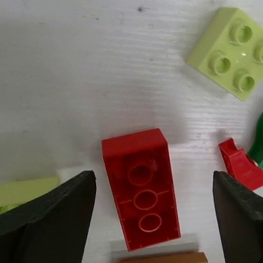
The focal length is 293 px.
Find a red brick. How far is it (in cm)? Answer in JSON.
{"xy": [141, 189], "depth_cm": 15.1}
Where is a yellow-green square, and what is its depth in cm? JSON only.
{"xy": [234, 53], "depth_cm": 13.4}
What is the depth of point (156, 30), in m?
0.14
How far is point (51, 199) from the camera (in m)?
0.10
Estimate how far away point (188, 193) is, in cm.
18.6
